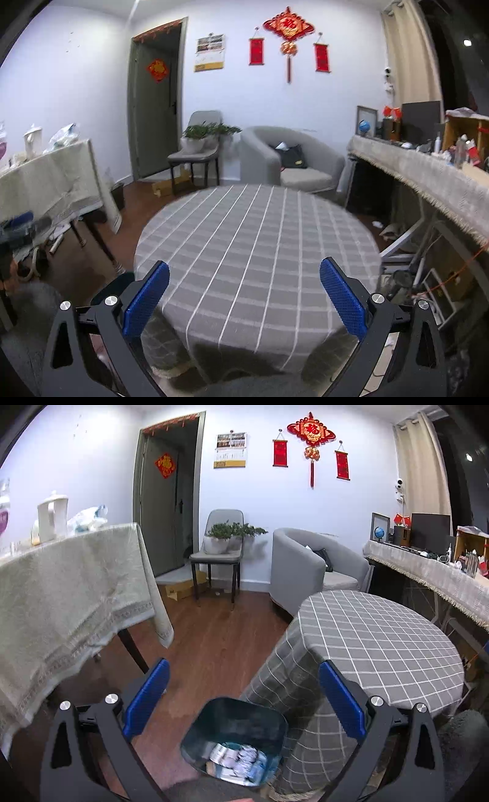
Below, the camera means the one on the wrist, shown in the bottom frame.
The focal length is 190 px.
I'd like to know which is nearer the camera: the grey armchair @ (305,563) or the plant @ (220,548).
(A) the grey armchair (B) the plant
(A)

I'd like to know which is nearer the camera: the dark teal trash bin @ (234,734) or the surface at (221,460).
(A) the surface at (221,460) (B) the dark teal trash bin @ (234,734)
(B)

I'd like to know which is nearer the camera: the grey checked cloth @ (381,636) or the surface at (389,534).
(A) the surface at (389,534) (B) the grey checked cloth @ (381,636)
(B)

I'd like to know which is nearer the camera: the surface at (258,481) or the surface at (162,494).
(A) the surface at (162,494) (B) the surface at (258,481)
(B)

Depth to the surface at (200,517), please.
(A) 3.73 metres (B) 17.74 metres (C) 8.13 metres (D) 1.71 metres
(D)

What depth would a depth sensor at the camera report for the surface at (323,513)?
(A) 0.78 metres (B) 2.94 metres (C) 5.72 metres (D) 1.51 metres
(D)

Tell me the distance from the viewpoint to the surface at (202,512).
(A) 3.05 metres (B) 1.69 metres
(B)

